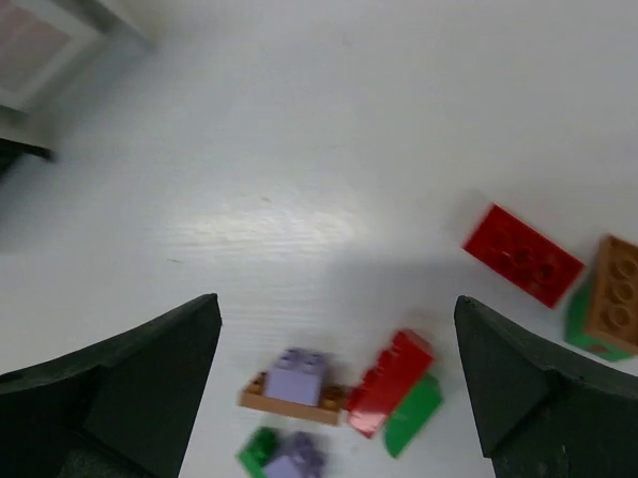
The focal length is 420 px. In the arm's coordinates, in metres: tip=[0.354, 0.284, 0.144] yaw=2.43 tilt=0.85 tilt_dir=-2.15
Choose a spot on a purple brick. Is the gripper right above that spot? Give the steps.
Purple brick: pixel (295, 376)
Spot straight below the gripper: (373, 276)
Error right in the image ≈ -0.043 m
Error up in the image ≈ -0.059 m
Image right, in the arm's axes = (cos(yaw), sin(yaw)) = (cos(2.43), sin(2.43)) = (-0.757, 0.653)
Image up, in the arm's axes = (-sin(yaw), cos(yaw)) = (-0.653, -0.757)
Move = error right × image right + error up × image up = -0.043 × (-0.757, 0.653) + (-0.059) × (-0.653, -0.757) = (0.071, 0.017) m
Target = tip + move = (0.354, 0.284) + (0.071, 0.017) = (0.425, 0.301) m
Distance to move = √(0.071² + 0.017²) = 0.073 m
Lined up (within 0.02 m)? 0.073 ≥ 0.02, so no
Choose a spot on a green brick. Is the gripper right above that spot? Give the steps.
Green brick: pixel (422, 401)
Spot straight below the gripper: (373, 276)
Error right in the image ≈ 0.032 m
Error up in the image ≈ -0.071 m
Image right, in the arm's axes = (cos(yaw), sin(yaw)) = (cos(2.43), sin(2.43)) = (-0.757, 0.653)
Image up, in the arm's axes = (-sin(yaw), cos(yaw)) = (-0.653, -0.757)
Move = error right × image right + error up × image up = 0.032 × (-0.757, 0.653) + (-0.071) × (-0.653, -0.757) = (0.022, 0.075) m
Target = tip + move = (0.354, 0.284) + (0.022, 0.075) = (0.376, 0.359) m
Distance to move = √(0.022² + 0.075²) = 0.078 m
Lined up (within 0.02 m)? 0.078 ≥ 0.02, so no
